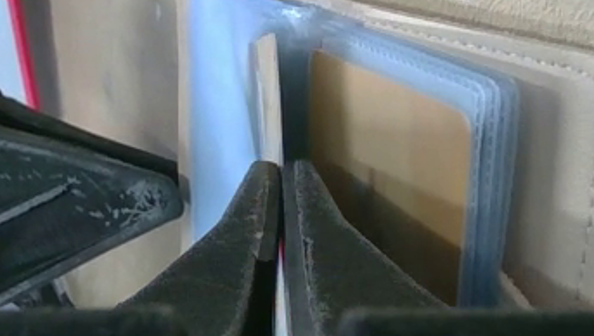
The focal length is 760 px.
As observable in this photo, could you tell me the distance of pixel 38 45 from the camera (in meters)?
0.444

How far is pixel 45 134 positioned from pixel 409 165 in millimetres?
149

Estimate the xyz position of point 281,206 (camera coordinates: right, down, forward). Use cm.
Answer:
(-0.3, 0.6, 12.0)

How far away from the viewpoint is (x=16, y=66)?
0.428m

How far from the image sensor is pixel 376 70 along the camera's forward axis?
5.80 inches

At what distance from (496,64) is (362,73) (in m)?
0.034

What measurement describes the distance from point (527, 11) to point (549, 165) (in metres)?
0.024

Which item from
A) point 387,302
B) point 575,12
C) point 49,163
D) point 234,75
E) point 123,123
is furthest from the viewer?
point 123,123

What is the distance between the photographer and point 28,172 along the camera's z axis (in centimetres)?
22.7

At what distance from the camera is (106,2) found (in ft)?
1.051

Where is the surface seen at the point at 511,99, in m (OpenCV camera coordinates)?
(0.034, -0.011, 0.121)

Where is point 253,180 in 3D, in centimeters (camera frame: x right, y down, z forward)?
(-0.7, 0.2, 12.9)

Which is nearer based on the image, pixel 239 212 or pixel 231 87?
pixel 239 212

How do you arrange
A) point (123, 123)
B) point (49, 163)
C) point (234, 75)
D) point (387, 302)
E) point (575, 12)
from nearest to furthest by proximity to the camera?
point (387, 302) → point (575, 12) → point (234, 75) → point (49, 163) → point (123, 123)

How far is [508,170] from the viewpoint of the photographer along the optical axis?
12.4 centimetres

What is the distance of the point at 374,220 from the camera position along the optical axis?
0.156m

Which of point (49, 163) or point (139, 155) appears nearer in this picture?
point (49, 163)

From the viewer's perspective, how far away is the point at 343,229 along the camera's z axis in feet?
0.346

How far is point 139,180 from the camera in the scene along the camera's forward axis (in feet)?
0.756

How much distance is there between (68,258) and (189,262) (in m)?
0.151

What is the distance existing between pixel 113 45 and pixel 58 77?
12.5 centimetres

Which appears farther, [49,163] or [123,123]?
[123,123]

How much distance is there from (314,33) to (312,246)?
7.9cm
